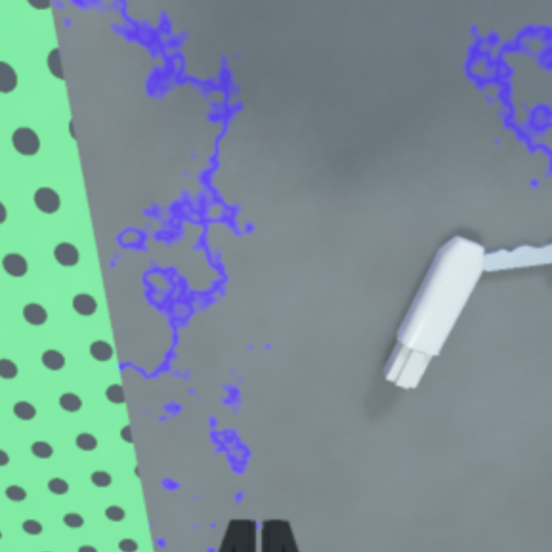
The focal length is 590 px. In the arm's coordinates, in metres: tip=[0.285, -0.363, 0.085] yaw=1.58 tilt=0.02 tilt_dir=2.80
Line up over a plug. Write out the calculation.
Plug: at (434, 310)
Spot straight below the gripper: (261, 285)
Gap right in the picture ≈ 0.058 m
Gap up in the picture ≈ -0.003 m
Picture right, in the arm's axes = (cos(yaw), sin(yaw)) = (cos(1.58), sin(1.58)) = (-0.009, 1.000)
Picture up, in the arm's axes = (-sin(yaw), cos(yaw)) = (-1.000, -0.009)
Move = gap right * picture right + gap up * picture up = 0.058 * (-0.009, 1.000) + (-0.003) * (-1.000, -0.009) = (0.002, 0.058) m
New position = tip + move = (0.285, -0.363) + (0.002, 0.058) = (0.287, -0.305) m
Length of the move = sqrt(0.002^2 + 0.058^2) = 0.058 m
Lined up before moving (within 0.02 m)? 0.058 >= 0.02, so no
